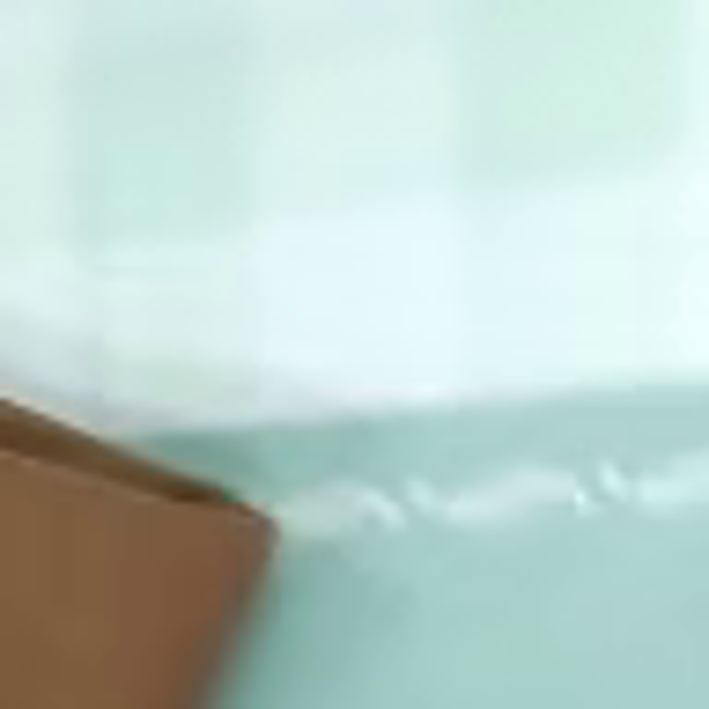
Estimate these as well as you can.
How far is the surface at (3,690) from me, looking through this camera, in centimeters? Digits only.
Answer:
33.2
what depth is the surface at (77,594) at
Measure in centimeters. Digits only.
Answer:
33.1
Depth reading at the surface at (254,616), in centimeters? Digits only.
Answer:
33.1
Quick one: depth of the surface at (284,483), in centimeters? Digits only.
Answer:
33.1
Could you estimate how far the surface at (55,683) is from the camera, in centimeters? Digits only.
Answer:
33.0
